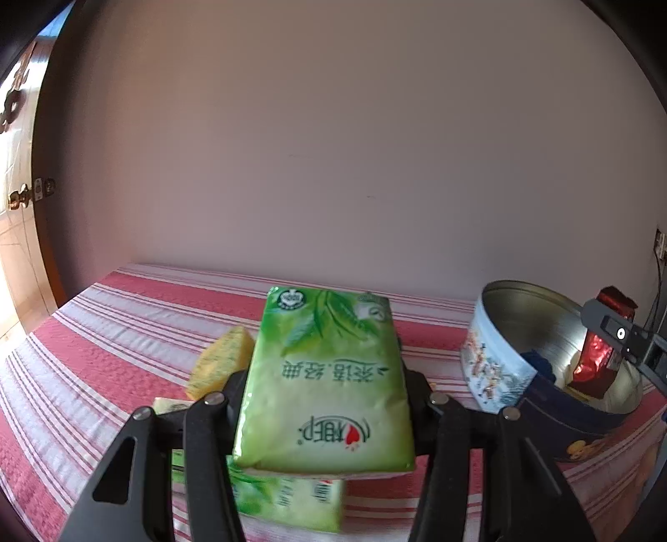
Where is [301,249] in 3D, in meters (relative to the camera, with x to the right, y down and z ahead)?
(-0.045, -0.058, 0.421)

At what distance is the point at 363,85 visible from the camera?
0.940 ft

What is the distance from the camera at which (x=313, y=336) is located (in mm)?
97

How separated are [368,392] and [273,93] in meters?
0.419

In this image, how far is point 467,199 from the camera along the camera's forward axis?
333mm

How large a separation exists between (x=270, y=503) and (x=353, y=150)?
0.401m

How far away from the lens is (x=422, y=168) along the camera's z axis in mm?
329

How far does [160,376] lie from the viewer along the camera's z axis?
207 mm

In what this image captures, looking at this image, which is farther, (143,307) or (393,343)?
(143,307)

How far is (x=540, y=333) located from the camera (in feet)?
0.939

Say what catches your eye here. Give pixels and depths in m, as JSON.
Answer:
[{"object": "striped table", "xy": [124, 333], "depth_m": 0.250}, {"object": "green tissue pack", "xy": [327, 383], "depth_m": 0.083}]

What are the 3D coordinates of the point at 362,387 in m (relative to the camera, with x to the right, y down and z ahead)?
(0.011, 0.034, 0.082)

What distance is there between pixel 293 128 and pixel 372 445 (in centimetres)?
39.9

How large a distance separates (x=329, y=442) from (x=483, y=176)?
0.394 m

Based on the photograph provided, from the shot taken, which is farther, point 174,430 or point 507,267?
point 507,267

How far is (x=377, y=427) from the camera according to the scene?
7.1 cm

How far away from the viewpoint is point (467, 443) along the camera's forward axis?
0.057 m

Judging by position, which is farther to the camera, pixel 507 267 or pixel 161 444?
pixel 507 267
